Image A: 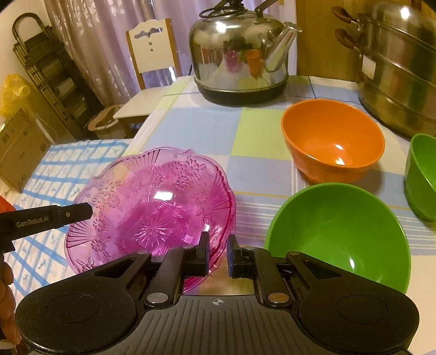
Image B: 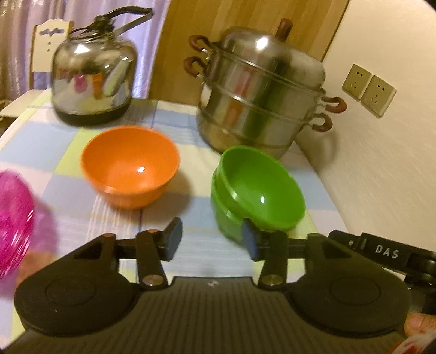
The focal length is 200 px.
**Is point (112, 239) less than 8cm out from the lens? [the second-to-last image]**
Nope.

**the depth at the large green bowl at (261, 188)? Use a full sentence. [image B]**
The distance between the camera and the large green bowl at (261, 188) comes out to 35.0cm.

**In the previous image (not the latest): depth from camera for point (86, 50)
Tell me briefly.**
The distance between the lens and point (86, 50) is 130.0cm.

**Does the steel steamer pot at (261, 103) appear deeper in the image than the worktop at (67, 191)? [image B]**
Yep.

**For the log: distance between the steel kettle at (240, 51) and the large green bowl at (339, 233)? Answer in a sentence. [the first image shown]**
The Euclidean distance from the steel kettle at (240, 51) to the large green bowl at (339, 233) measures 34.2cm.

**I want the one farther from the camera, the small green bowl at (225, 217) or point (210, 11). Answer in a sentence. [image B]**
Between the small green bowl at (225, 217) and point (210, 11), the object deeper in the scene is point (210, 11).

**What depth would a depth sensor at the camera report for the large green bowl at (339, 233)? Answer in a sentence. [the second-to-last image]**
The range from the camera to the large green bowl at (339, 233) is 19.3cm.

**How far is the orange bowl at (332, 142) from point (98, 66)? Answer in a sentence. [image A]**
Taking depth into account, the orange bowl at (332, 142) and point (98, 66) are 196.1cm apart.

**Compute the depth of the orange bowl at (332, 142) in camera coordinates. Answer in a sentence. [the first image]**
The range from the camera to the orange bowl at (332, 142) is 29.0cm.

